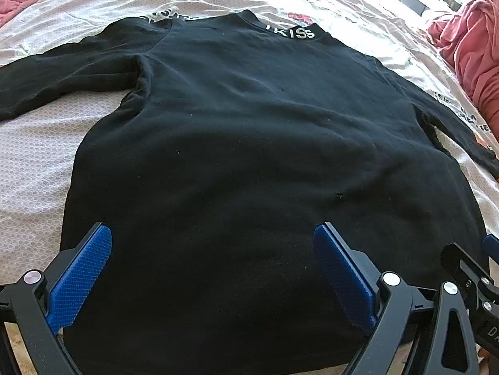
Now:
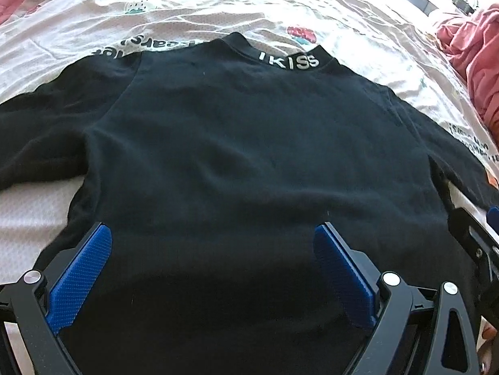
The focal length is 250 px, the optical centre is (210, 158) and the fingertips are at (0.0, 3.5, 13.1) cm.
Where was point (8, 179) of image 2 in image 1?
[63, 89]
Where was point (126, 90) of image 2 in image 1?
[164, 39]
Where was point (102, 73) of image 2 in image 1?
[143, 27]
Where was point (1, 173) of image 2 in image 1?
[54, 86]
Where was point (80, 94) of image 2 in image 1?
[125, 40]
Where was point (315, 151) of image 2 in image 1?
[314, 88]
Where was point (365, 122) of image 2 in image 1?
[355, 78]
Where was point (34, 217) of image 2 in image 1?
[84, 115]
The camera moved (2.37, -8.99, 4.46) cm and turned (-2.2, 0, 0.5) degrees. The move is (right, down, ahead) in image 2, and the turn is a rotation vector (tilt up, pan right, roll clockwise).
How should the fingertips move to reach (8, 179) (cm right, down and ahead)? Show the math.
Same point in image 1: (63, 89)
Lens distortion: too large to triangulate
Depth ~ 15.8 cm
Right of the camera ~ -17.0 cm
Down from the camera ~ 1.8 cm
From the fingertips = (right, down, depth) - fingertips = (-17.0, 1.8, 15.8) - (0.0, 3.5, 13.1) = (-17.0, -1.7, 2.7) cm
Would closing now pinch that exact spot? no
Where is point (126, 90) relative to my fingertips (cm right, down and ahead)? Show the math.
Same point in image 1: (164, 39)
Lens distortion: too large to triangulate
Depth ~ 22.9 cm
Right of the camera ~ -8.3 cm
Down from the camera ~ -6.7 cm
From the fingertips = (right, down, depth) - fingertips = (-8.3, -6.7, 22.9) - (0.0, 3.5, 13.1) = (-8.3, -10.2, 9.8) cm
Would closing now pinch that exact spot? no
